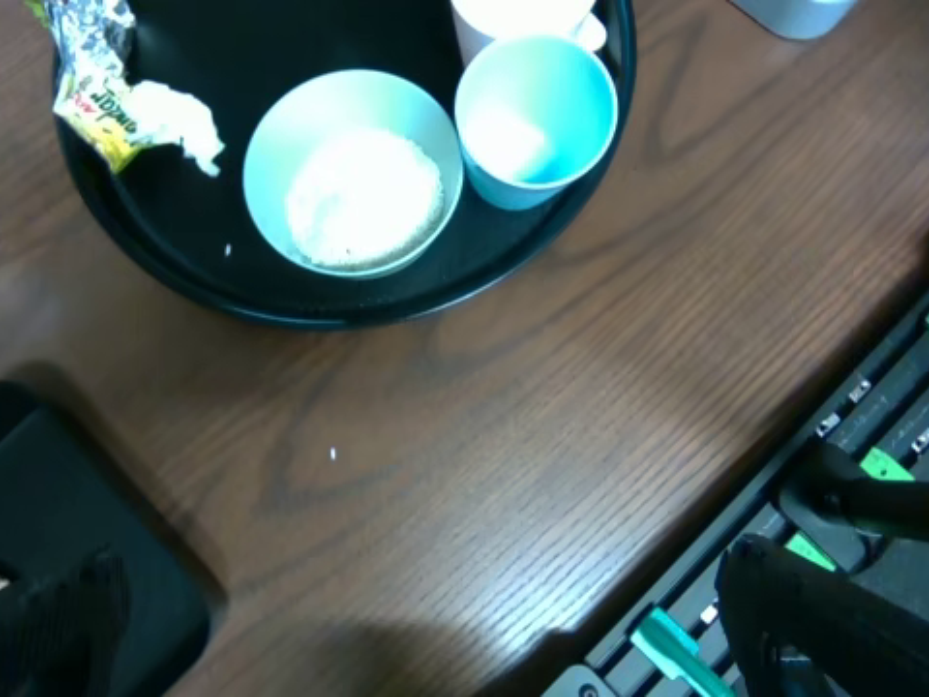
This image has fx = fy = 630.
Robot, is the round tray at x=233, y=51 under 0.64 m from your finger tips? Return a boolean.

true

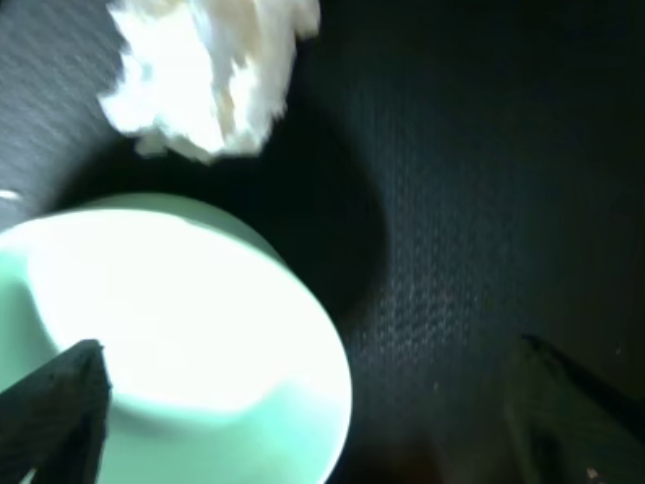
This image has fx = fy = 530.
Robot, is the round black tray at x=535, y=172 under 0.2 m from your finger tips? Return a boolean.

true

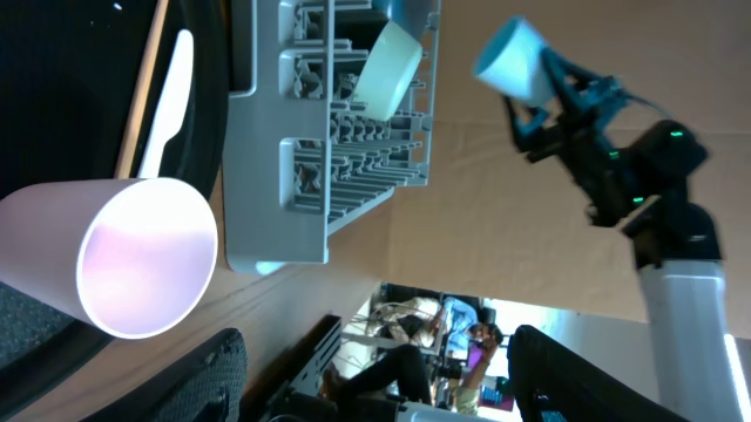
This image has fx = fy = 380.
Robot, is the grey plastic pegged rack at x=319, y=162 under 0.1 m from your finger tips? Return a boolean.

false

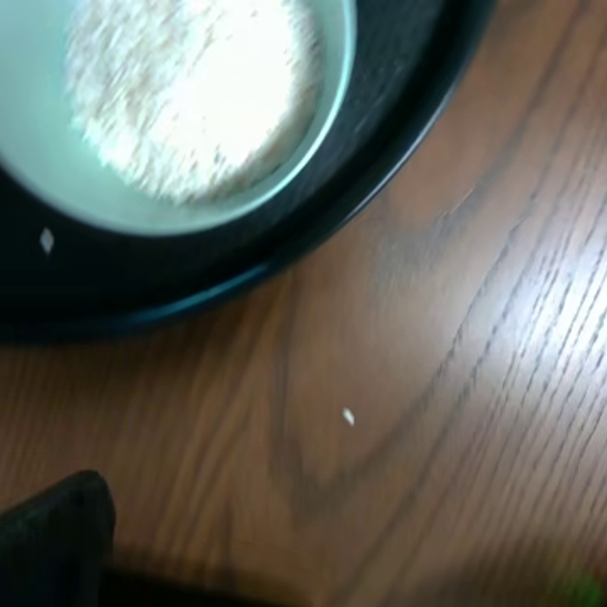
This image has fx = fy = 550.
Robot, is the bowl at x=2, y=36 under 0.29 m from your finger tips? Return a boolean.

true

